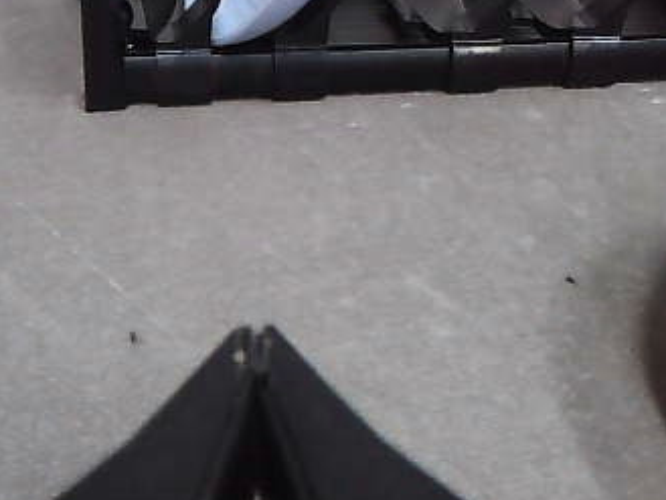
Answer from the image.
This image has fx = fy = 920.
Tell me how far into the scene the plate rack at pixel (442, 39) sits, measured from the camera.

41.6 centimetres

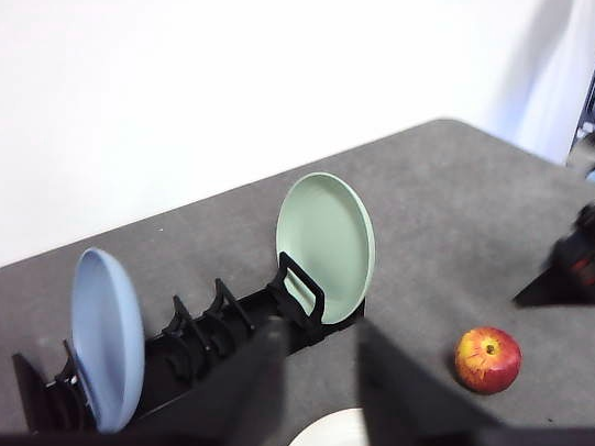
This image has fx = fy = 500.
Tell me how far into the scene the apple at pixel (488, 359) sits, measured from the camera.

55.0 centimetres

